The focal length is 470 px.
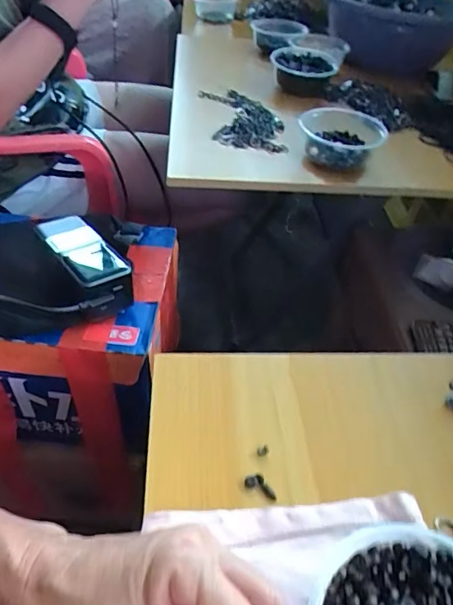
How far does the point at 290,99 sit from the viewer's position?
2.498ft

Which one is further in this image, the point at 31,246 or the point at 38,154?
the point at 38,154

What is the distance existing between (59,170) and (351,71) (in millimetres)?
516

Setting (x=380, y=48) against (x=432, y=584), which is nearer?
(x=432, y=584)

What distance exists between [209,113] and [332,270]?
36.2 cm

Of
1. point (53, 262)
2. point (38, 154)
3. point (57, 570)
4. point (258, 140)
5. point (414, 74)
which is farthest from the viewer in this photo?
point (414, 74)

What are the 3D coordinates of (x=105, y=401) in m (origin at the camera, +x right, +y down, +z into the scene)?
(-0.132, 0.108, 0.513)

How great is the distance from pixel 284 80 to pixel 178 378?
0.565m

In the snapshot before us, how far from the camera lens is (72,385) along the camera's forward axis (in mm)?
492

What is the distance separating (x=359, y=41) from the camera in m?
0.804

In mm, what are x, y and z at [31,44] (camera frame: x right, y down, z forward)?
(-266, -351, 641)

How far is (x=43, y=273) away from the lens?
47.1 centimetres

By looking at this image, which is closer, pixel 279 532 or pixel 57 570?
pixel 57 570

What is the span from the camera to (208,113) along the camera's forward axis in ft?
2.558

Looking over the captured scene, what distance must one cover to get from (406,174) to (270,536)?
1.671 ft

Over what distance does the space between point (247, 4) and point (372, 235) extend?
65.7cm

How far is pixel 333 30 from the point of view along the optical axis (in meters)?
0.882

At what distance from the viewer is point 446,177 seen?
2.020ft

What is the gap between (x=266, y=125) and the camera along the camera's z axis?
666 mm

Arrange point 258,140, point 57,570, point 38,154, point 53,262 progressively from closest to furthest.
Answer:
1. point 57,570
2. point 53,262
3. point 258,140
4. point 38,154

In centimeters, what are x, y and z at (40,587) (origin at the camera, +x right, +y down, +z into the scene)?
(-8.6, 13.2, 21.8)

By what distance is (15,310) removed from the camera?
45.6 centimetres

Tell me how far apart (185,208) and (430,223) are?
43.6 cm
